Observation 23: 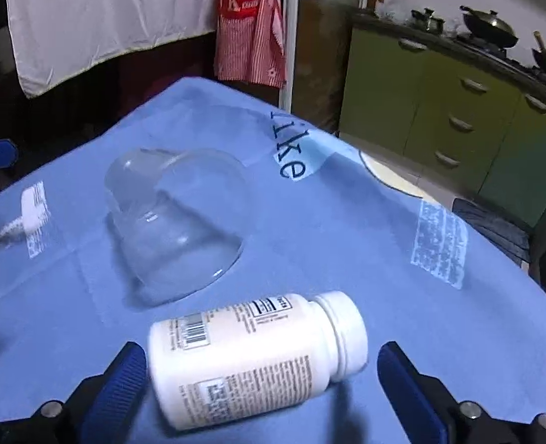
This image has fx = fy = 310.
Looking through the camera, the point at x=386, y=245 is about 201 mm away.
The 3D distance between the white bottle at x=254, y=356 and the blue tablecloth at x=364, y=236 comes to 129 mm.
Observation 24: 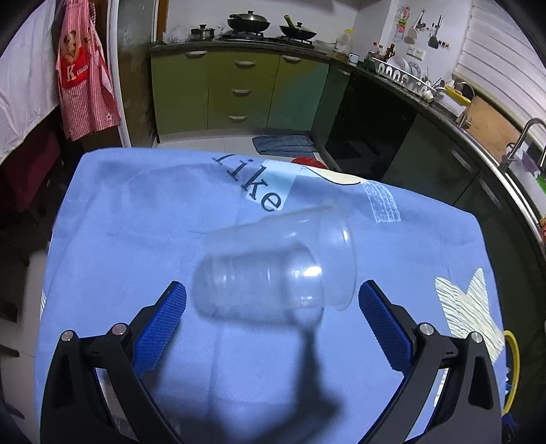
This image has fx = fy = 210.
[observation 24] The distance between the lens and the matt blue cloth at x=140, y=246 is 161 mm.
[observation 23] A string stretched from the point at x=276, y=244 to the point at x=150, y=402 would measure 126 mm.
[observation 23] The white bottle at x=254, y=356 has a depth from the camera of 107 mm.
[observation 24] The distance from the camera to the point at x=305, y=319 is 150 mm.
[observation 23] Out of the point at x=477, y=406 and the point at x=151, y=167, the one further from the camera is the point at x=151, y=167.
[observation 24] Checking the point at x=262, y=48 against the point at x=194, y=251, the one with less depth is the point at x=194, y=251.
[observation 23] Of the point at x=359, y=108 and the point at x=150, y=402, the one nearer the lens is the point at x=150, y=402.
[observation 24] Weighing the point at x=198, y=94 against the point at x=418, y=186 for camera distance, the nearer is the point at x=418, y=186.
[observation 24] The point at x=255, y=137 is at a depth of 1651 mm.
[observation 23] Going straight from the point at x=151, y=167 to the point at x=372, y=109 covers 1607 mm.
